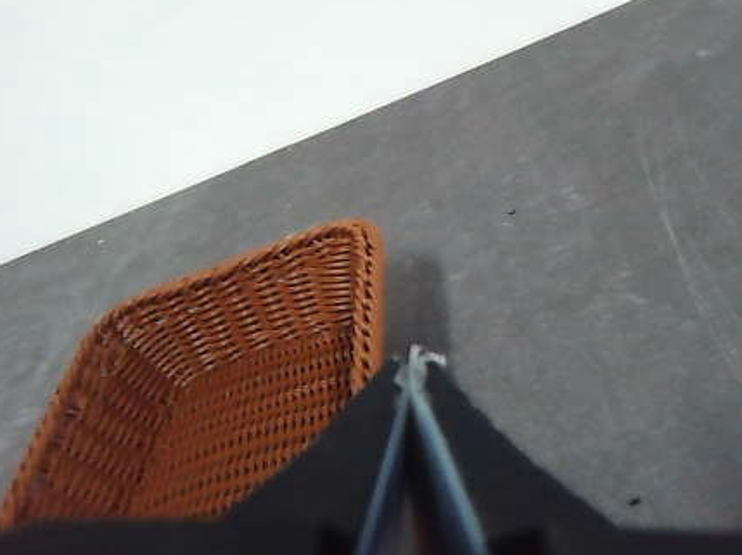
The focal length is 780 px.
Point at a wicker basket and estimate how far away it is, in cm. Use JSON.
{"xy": [206, 381], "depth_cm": 47.4}
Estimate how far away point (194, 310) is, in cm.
47.0
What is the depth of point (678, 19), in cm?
67.1
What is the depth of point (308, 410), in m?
0.416
